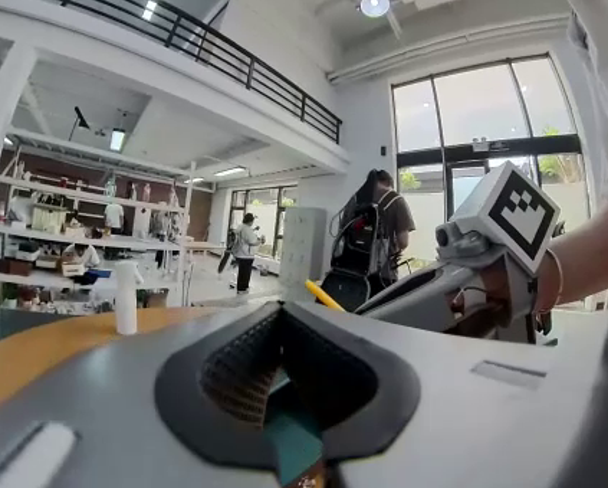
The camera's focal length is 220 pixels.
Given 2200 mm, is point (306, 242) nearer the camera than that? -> no
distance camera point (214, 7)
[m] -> 2.28 m
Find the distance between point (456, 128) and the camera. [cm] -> 332 cm
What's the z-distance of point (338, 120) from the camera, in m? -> 4.37 m
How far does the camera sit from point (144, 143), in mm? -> 3199 mm
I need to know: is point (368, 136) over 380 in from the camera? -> no
